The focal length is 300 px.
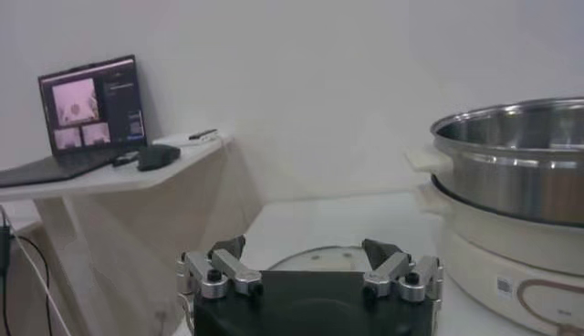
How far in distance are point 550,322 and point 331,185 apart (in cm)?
52.4

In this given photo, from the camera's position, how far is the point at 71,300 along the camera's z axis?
1.118 metres

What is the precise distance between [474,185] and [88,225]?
46.16 inches

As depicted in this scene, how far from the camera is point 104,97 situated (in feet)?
2.768

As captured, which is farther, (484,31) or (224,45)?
(224,45)

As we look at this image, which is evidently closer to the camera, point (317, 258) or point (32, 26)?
point (317, 258)

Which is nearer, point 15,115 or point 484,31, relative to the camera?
point 484,31

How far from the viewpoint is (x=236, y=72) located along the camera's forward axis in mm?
769

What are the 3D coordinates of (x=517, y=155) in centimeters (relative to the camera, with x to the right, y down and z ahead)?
(21.3, -1.3, 28.1)

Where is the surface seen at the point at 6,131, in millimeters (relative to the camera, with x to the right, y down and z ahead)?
(-958, -124, 994)

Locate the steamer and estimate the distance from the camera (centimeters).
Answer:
(520, 155), 27.9 centimeters

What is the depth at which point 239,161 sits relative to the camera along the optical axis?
83.7cm

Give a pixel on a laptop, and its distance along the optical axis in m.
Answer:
[91,105], 0.857 m

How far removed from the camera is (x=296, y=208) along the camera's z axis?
769 millimetres

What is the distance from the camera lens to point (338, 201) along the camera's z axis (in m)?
0.766

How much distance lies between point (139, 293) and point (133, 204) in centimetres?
36.0

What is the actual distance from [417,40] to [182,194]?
756 millimetres

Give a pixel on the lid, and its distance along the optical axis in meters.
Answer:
[315, 260], 0.548 meters

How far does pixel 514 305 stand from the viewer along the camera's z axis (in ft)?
1.119

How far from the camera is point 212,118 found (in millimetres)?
819
